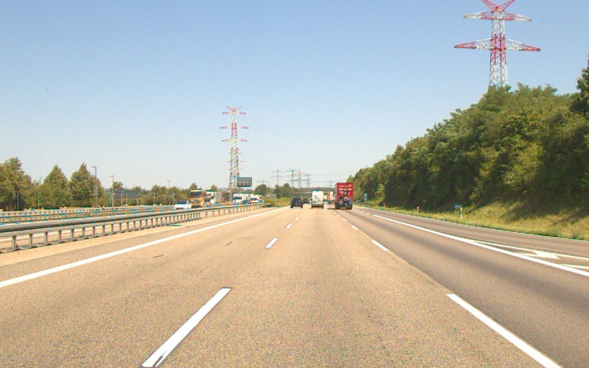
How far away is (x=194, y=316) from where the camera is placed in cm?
1042

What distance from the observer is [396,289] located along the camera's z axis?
1406cm

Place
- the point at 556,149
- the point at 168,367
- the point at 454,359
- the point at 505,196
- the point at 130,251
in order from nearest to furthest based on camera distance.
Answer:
the point at 168,367 < the point at 454,359 < the point at 130,251 < the point at 556,149 < the point at 505,196

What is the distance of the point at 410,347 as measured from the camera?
8.44m

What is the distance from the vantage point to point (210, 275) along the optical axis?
1633 cm

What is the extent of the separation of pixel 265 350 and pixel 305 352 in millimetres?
425

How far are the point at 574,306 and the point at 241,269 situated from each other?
310 inches

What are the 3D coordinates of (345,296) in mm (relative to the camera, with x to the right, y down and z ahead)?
(817, 1726, 12881)

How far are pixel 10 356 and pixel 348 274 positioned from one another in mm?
9605

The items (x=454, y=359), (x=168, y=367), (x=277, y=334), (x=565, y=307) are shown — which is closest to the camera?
(x=168, y=367)

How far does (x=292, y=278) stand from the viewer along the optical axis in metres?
15.7

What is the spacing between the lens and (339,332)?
9.37 meters

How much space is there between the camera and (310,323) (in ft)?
33.2

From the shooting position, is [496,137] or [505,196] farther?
[496,137]

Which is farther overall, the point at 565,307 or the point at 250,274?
the point at 250,274

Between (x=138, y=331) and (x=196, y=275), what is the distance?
6.71 metres

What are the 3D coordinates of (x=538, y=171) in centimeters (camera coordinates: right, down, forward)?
(1700, -85, 5542)

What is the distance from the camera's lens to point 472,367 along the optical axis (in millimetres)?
7456

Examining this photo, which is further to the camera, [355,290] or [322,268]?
[322,268]

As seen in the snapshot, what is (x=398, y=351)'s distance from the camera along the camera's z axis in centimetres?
821

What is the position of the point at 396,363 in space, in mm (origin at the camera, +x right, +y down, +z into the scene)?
(982, 1643, 7681)

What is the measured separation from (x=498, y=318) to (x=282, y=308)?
119 inches

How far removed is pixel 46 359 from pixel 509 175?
5852 centimetres
